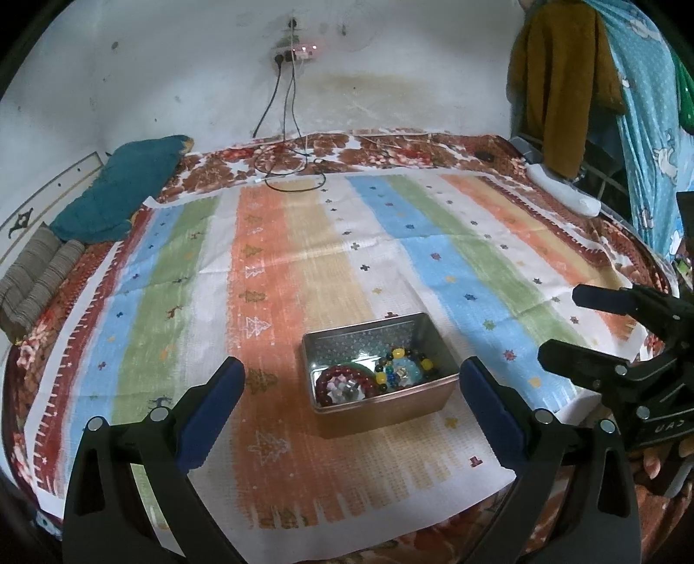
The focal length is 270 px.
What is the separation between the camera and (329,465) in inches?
8.40

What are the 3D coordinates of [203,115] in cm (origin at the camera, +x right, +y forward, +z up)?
(-61.2, 80.9, 70.8)

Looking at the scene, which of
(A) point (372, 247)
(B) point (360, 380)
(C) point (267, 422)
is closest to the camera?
(C) point (267, 422)

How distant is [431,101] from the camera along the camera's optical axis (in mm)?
993

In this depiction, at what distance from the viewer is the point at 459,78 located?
919 millimetres

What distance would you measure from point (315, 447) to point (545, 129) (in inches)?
55.37

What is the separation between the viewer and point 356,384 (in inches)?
11.24

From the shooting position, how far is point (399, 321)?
0.950 ft

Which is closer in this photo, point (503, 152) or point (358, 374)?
point (358, 374)

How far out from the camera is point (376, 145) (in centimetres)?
97.1

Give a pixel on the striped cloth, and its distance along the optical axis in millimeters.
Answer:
[304,260], 464 millimeters

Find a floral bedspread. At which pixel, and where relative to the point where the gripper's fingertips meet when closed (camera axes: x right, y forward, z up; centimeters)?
(391, 147), offset (16.0, 84.0, 59.8)

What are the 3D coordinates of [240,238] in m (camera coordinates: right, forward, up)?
(-0.229, 0.514, 0.098)

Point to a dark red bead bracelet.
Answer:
(347, 371)

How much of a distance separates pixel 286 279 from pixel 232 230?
221 millimetres

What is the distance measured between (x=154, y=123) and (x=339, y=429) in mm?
1287

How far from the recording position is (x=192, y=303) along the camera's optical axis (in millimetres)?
371

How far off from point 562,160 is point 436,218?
2.676 feet

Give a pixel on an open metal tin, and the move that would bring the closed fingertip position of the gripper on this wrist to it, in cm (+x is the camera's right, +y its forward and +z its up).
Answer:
(427, 392), offset (7.0, 9.4, -6.3)

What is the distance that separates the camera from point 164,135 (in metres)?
0.800

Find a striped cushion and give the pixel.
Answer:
(34, 278)

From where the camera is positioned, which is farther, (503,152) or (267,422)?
(503,152)

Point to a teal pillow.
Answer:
(117,195)
